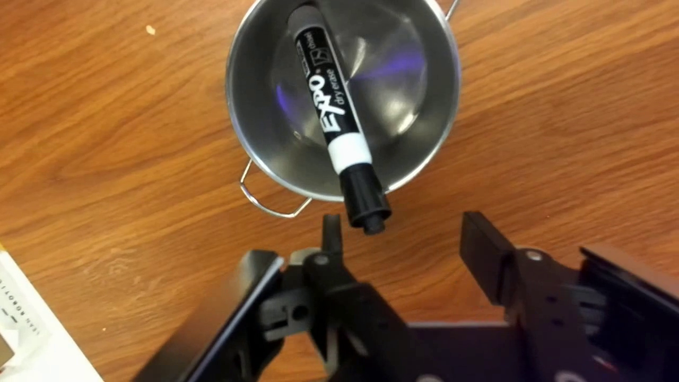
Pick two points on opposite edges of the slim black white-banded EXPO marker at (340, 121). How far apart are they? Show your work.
Physical span ≈ 1.7 cm
Edge pixels: (321, 128), (357, 116)
Span in pixels = √((357 − 321)² + (128 − 116)²) = 38 px
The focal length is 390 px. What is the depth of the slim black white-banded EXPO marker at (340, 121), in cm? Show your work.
Depth = focal length × physical span ÷ span in pixels = 390 × 1.7 ÷ 38 = 17.4 cm
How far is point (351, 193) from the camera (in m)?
0.171
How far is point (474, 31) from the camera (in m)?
0.213
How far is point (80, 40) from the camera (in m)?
0.237
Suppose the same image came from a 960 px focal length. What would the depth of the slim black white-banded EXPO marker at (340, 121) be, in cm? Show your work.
Depth = focal length × physical span ÷ span in pixels = 960 × 1.7 ÷ 38 = 42.9 cm
